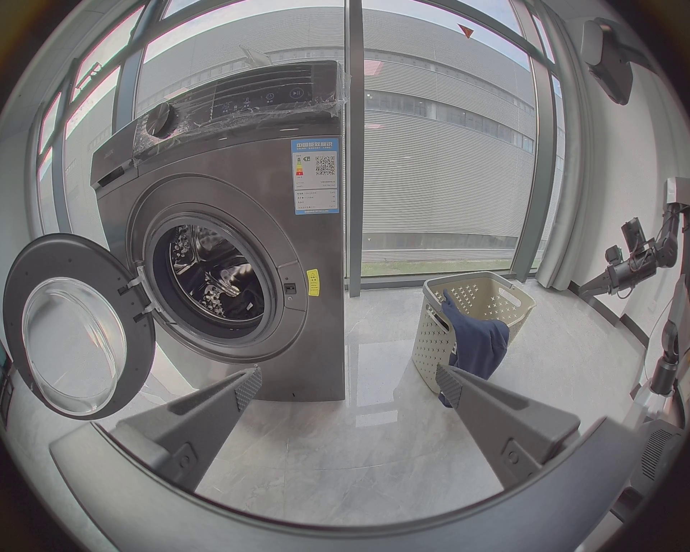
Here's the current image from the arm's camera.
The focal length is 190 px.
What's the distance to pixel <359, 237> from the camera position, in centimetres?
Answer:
About 96.2 cm.
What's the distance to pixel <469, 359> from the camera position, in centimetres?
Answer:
About 36.4 cm.
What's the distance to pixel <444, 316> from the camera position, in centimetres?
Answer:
About 46.4 cm.
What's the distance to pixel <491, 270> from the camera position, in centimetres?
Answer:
About 136.1 cm.
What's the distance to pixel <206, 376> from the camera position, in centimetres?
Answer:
About 47.7 cm.
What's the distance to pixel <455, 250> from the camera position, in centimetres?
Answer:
About 123.9 cm.
